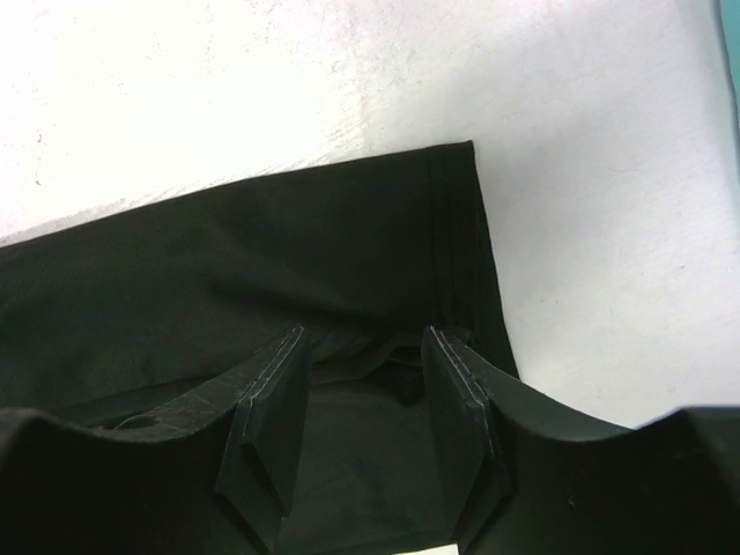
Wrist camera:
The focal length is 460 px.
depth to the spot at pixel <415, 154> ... 0.19 m.
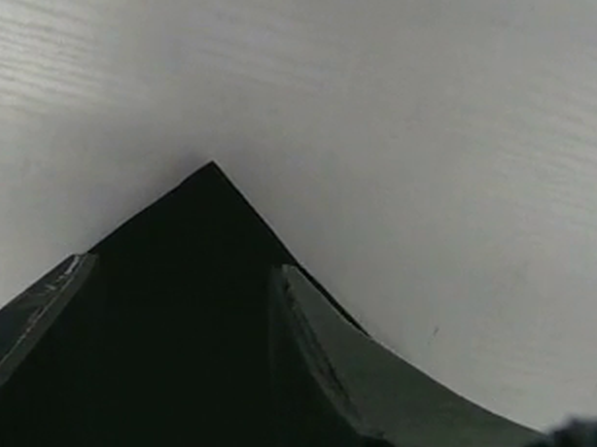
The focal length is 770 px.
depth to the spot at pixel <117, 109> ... 0.17 m.
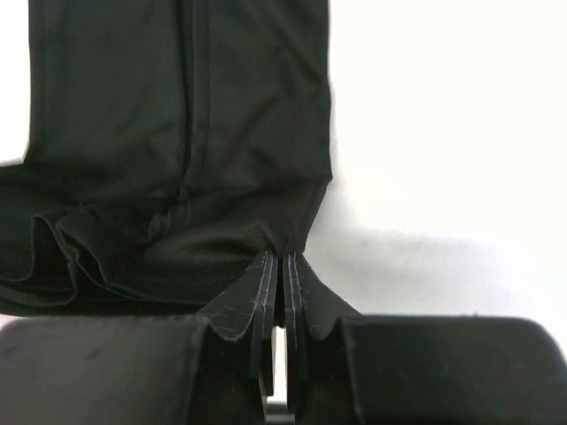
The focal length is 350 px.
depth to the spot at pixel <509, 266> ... 0.24 m.
